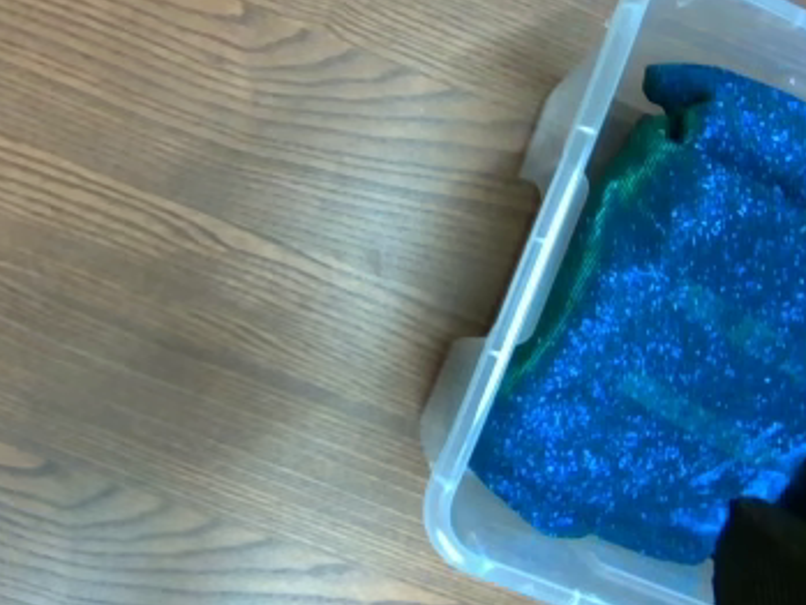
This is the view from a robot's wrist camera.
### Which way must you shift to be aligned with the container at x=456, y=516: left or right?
right

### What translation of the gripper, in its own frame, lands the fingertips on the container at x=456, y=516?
4.5 cm right, 16.3 cm down and 16.6 cm forward

